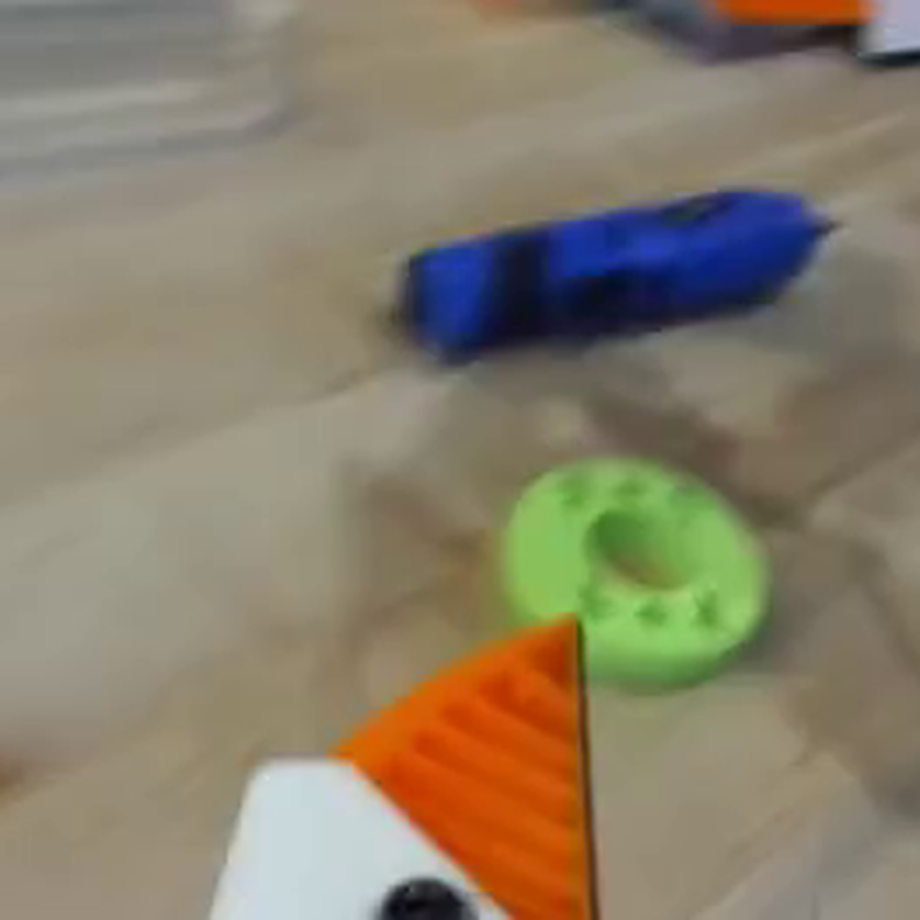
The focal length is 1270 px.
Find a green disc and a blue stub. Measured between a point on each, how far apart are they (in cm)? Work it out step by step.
Green disc: at (631, 550), depth ≈ 43.9 cm
Blue stub: at (617, 271), depth ≈ 49.8 cm
Offset across the image ≈ 11.2 cm
Depth offset = 49.8 - 43.9 = 5.9 cm
Total distance = sqrt(offset across the image^2 + depth offset^2) = sqrt(11.2^2 + 5.9^2) = 12.7 cm
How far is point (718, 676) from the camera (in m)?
0.420
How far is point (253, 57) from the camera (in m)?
0.538
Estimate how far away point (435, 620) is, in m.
0.403
